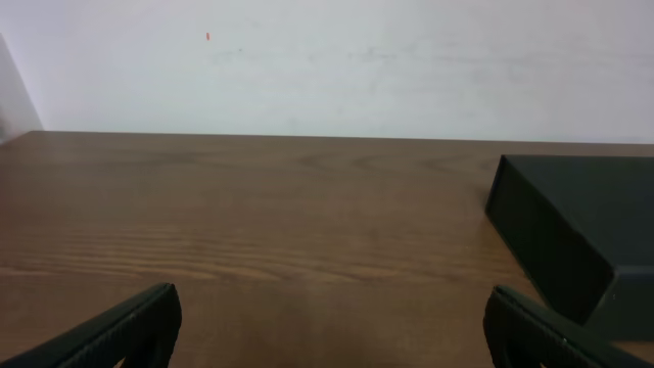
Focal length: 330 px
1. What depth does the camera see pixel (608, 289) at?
9.3 in.
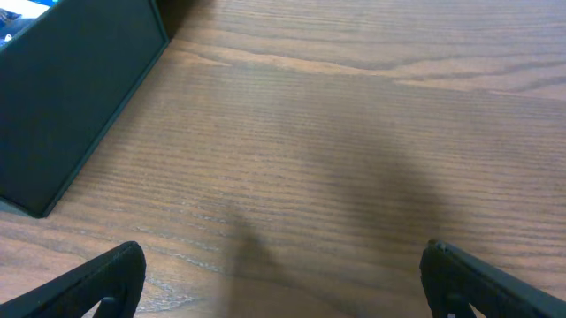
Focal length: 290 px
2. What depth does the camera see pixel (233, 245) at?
6.3 in.
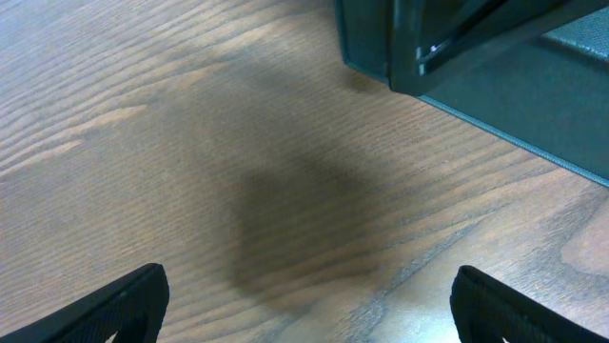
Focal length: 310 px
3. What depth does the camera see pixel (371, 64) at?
7.8 in.
